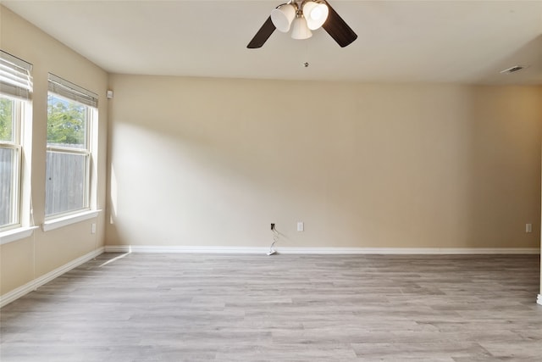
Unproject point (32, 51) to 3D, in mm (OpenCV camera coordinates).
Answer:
(-2244, -1220, 2758)

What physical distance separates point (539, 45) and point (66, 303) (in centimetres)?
513

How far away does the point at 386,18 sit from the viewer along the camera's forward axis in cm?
248

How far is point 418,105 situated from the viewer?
429cm

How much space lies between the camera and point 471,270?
11.6 feet

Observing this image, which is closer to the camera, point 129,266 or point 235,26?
point 235,26

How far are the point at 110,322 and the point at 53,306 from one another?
2.18 ft

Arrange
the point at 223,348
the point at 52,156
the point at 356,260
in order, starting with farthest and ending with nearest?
the point at 356,260
the point at 52,156
the point at 223,348

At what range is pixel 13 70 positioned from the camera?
2533 millimetres

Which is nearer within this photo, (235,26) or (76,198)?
(235,26)

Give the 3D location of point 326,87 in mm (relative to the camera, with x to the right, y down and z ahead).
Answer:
(804, -1350, 4246)

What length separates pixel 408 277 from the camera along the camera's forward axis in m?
3.29

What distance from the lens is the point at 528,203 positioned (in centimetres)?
432

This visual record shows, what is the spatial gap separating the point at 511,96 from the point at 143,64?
5186 millimetres

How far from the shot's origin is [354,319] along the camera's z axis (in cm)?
234

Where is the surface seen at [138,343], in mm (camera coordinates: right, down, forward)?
(-895, 1097, 1978)

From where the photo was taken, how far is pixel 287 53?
3250 mm

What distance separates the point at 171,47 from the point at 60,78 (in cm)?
124

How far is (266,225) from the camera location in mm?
4238

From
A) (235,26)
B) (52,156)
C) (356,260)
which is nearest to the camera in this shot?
(235,26)

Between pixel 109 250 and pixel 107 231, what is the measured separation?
0.26 meters

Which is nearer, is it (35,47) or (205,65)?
(35,47)

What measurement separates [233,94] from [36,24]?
221 centimetres
